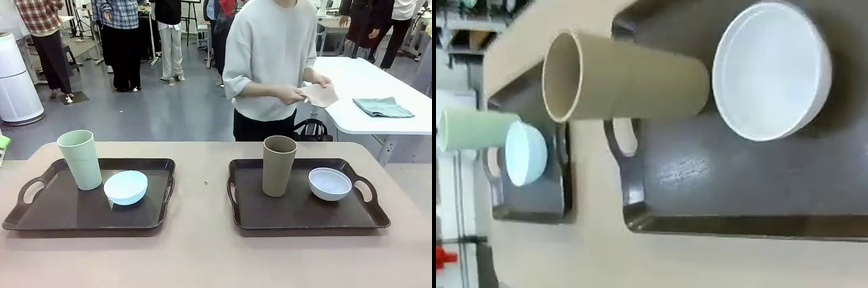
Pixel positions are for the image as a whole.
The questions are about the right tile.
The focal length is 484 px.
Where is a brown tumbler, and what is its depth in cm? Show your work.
Pixel: (625, 77)
Edge pixels: (625, 40), (625, 117)
Size in the image = 117 - 40 = 77 px
Real size ≈ 7.7 cm
Distance from the camera = focal length · real size / size in the image = 484 · 7.7 / 77 = 48.4 cm
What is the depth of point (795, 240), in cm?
42.6
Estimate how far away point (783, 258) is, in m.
0.439
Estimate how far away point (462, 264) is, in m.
4.549
